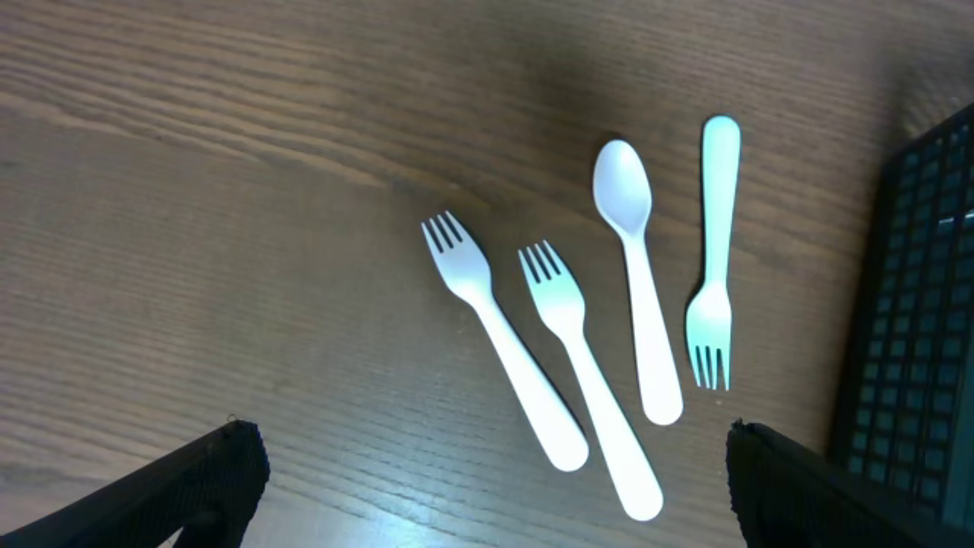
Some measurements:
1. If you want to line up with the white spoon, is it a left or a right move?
Right.
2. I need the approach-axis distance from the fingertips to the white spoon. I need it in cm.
18.3cm.
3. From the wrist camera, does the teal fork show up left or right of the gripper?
Right.
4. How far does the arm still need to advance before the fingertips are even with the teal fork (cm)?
19.4cm.
